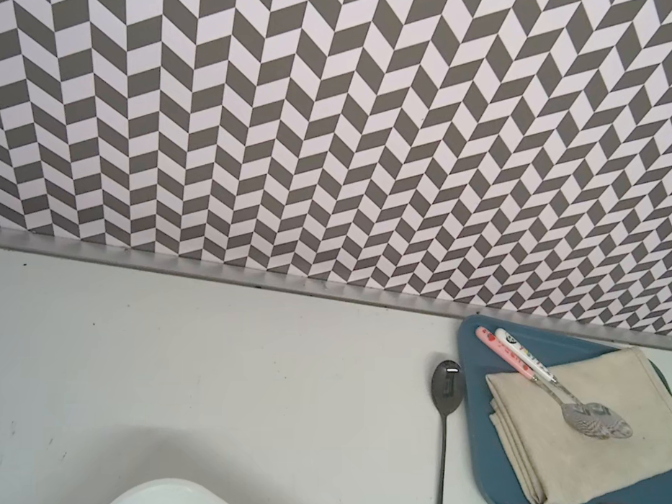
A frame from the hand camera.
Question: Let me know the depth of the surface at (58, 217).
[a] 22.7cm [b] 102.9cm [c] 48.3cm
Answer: c

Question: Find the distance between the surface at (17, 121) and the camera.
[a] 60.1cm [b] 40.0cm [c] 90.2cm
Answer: b

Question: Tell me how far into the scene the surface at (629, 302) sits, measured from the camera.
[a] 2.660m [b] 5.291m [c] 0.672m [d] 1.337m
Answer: c

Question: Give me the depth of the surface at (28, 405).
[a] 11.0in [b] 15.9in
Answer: b

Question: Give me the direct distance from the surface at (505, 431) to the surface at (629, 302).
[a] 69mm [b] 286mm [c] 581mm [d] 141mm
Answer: b

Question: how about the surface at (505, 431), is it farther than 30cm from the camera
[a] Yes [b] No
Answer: a

